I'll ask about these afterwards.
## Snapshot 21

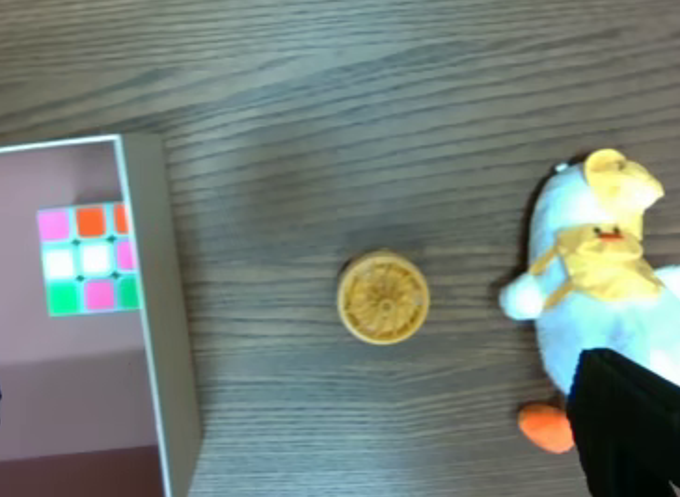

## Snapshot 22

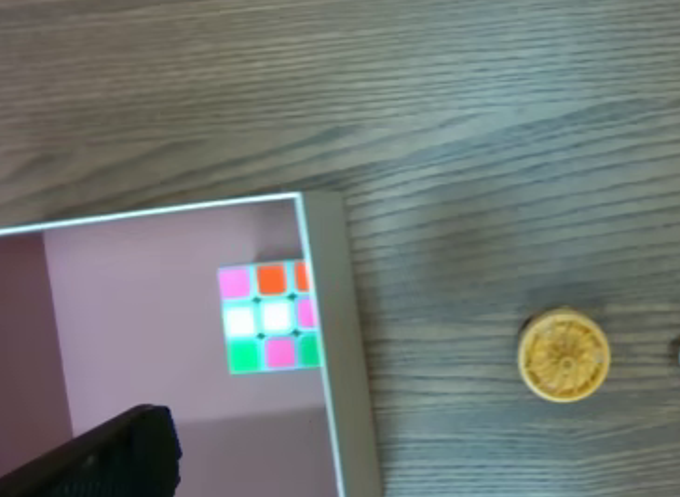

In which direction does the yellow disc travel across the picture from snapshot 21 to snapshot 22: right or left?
Right
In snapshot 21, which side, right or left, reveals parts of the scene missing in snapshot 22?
Right
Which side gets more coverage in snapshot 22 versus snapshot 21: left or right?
Left
